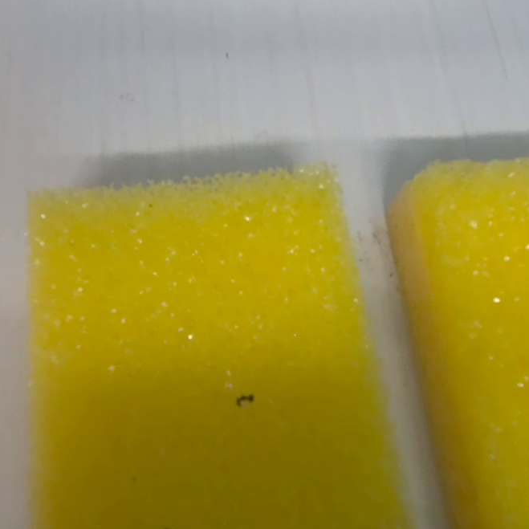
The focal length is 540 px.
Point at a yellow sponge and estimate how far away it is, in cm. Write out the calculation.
Location: (202, 403)
Edge pixels: (35, 484), (400, 474)
Span in pixels = √((400 − 35)² + (484 − 474)²) = 365 px
Actual span ≈ 6.6 cm
Distance from the camera = focal length × actual span / span in pixels = 540 × 6.6 / 365 = 9.8 cm
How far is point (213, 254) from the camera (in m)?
0.111
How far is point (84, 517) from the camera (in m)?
0.095
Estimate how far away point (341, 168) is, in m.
0.146
